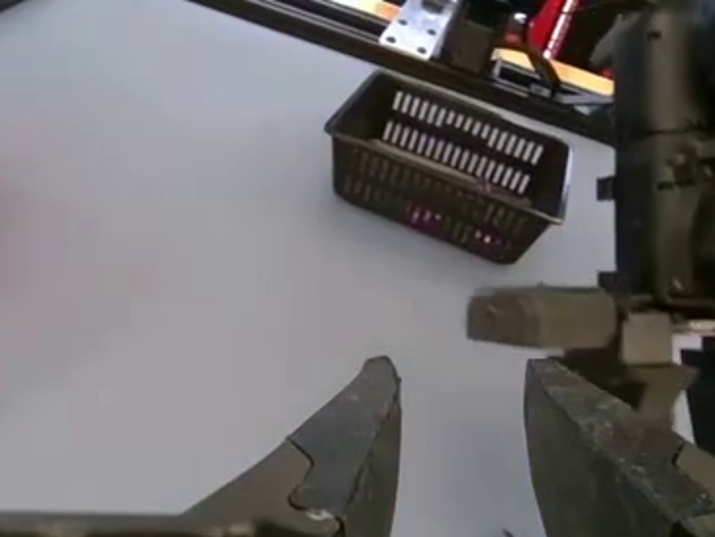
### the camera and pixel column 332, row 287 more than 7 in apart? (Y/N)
Y

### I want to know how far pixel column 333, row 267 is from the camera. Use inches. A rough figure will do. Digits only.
15

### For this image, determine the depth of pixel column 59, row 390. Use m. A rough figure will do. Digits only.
0.28

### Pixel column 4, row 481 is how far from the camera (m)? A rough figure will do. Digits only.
0.24

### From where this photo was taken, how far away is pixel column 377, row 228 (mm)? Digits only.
410

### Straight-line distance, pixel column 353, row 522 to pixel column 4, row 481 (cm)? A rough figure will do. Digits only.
23

